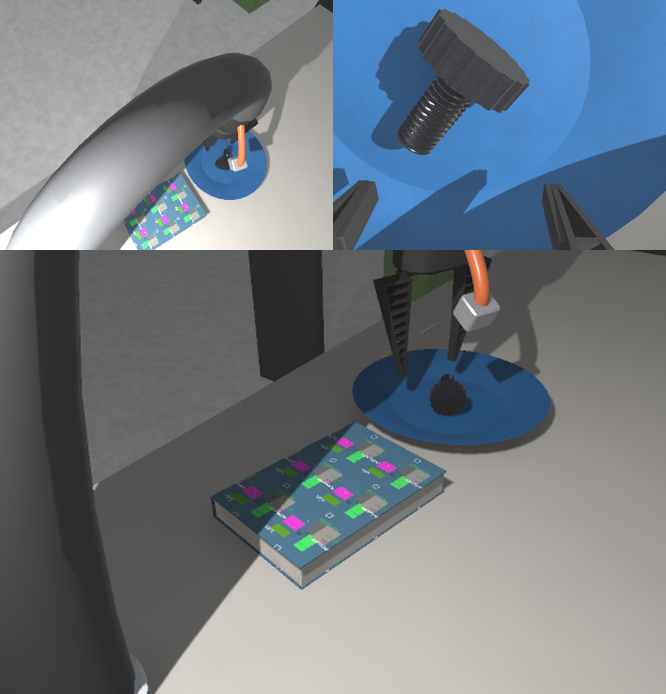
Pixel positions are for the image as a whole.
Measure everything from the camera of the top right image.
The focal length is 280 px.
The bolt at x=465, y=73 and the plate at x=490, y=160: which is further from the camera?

the plate

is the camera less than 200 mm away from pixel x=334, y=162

yes

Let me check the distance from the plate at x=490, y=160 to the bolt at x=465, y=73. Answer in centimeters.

6.8 cm

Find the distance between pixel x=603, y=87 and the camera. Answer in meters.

0.120 m

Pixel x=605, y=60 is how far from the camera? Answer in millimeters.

115 mm

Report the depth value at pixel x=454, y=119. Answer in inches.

4.1 in

